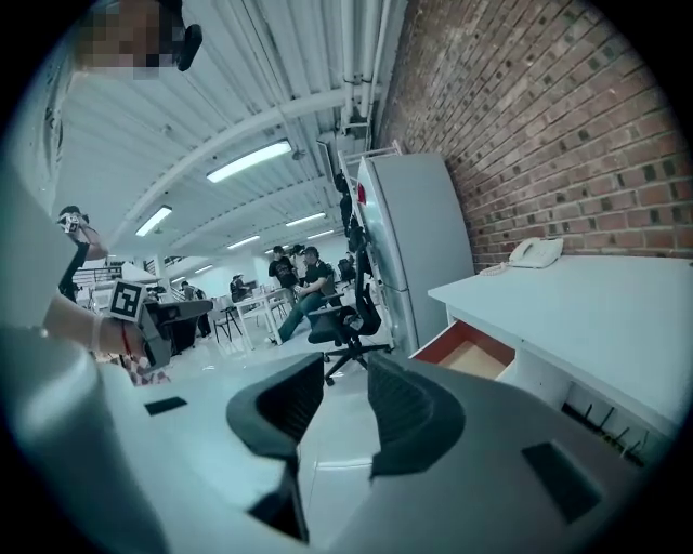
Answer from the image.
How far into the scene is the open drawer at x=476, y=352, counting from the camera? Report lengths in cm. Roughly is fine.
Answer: Approx. 43 cm.
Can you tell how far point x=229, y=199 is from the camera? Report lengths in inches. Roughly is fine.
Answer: Approx. 106 in.
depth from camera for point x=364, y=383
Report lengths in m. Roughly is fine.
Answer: Approx. 1.08 m.
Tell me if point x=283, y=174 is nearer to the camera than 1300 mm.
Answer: No.
